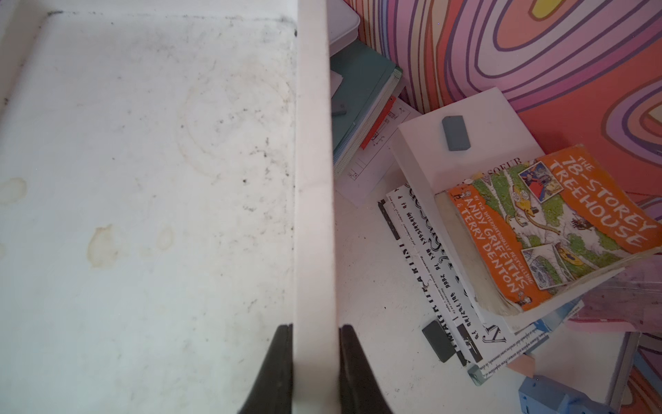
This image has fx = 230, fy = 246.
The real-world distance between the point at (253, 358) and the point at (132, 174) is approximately 10.6 cm.
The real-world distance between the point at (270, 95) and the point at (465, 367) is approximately 41.1 cm.
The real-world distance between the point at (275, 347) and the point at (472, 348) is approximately 33.2 cm.
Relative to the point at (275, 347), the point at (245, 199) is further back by 4.0 cm.
